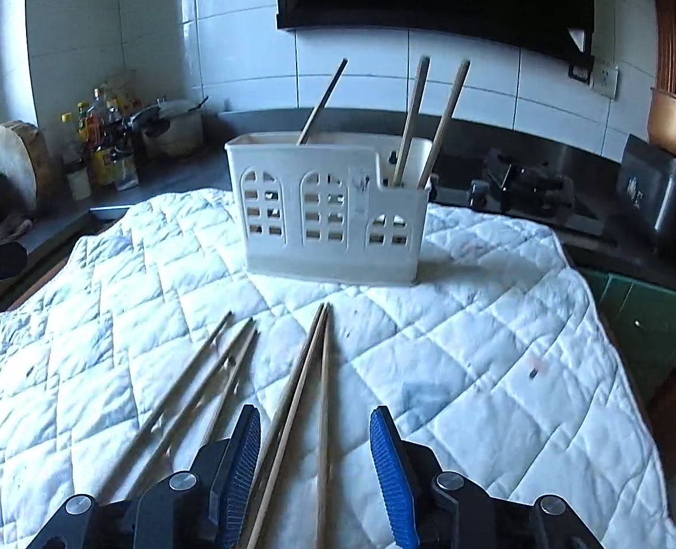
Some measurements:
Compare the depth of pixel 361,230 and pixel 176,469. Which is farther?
pixel 361,230
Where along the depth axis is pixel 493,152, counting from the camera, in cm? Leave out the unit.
84.0
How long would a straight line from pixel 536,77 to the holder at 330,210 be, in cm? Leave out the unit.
94.9
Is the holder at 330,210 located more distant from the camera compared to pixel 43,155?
no
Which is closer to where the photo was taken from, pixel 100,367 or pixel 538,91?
pixel 100,367
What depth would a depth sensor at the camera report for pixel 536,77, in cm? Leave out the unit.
82.3
